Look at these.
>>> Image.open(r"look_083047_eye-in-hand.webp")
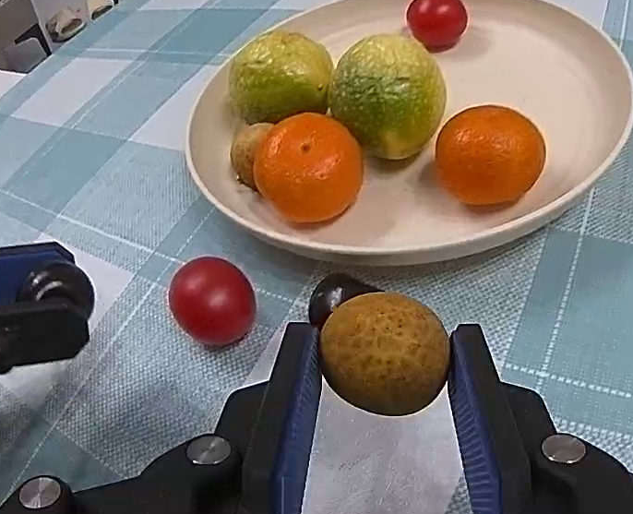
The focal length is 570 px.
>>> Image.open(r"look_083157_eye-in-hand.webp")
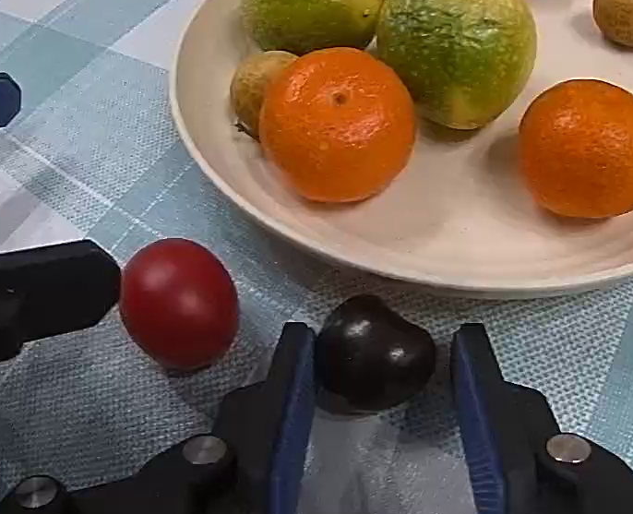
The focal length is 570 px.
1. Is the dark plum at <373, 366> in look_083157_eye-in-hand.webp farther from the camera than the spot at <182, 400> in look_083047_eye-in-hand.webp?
Nope
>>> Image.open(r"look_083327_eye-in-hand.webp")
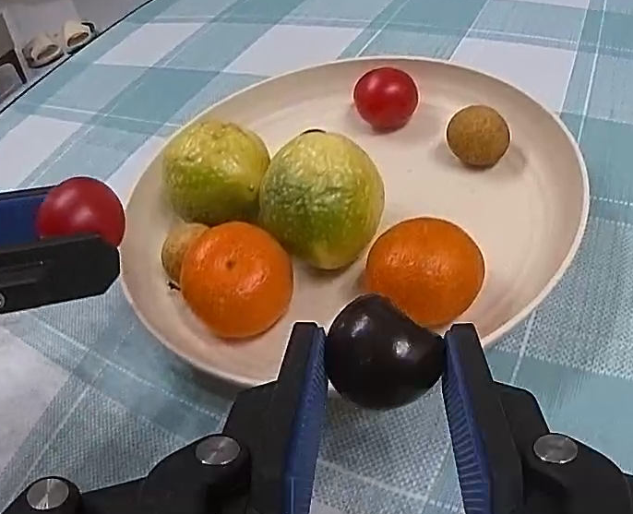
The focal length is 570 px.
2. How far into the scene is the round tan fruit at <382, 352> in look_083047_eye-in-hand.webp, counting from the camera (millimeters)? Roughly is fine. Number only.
113
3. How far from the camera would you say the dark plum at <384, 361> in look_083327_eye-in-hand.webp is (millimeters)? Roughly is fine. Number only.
121
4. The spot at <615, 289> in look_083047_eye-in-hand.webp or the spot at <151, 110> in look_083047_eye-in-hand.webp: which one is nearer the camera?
spot at <615, 289> in look_083047_eye-in-hand.webp
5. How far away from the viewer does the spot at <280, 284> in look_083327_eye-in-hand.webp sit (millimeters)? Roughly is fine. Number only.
211
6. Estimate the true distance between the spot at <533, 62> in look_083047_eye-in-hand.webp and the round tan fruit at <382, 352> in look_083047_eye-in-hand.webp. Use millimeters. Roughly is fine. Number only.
219
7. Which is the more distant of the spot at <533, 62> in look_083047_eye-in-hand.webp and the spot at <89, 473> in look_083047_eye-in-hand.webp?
spot at <533, 62> in look_083047_eye-in-hand.webp
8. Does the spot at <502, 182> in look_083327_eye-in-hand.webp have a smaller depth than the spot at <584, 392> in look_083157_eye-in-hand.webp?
Nope
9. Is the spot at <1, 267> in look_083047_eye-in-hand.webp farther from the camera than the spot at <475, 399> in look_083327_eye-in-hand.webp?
Yep
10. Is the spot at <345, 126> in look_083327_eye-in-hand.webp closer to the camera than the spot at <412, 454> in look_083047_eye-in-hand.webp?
Nope
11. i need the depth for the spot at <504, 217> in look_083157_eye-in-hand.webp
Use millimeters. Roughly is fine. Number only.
156
